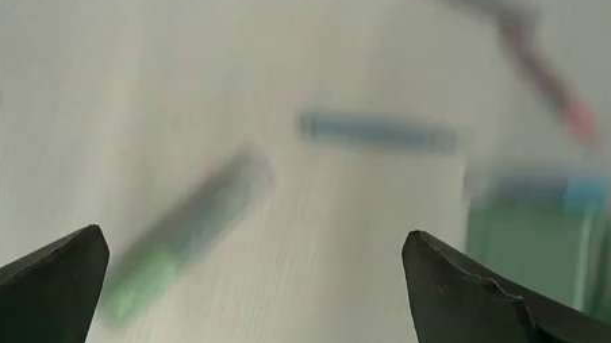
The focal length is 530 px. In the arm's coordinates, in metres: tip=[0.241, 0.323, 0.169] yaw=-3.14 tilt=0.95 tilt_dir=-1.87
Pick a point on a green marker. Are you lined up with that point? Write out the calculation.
Green marker: pixel (181, 235)
Where the gripper would land if lowered vertically: (157, 214)
Error right in the picture ≈ 0.013 m
Error up in the picture ≈ -0.012 m
Picture right, in the arm's axes = (cos(yaw), sin(yaw)) = (cos(-3.14), sin(-3.14)) = (-1.000, -0.002)
Picture up, in the arm's axes = (-sin(yaw), cos(yaw)) = (0.002, -1.000)
Move = error right × picture right + error up × picture up = 0.013 × (-1.000, -0.002) + (-0.012) × (0.002, -1.000) = (-0.013, 0.012) m
Target = tip + move = (0.241, 0.323) + (-0.013, 0.012) = (0.228, 0.335) m
Distance to move = √((-0.013)² + 0.012²) = 0.018 m
Lined up (within 0.02 m)? 0.018 < 0.02, so yes
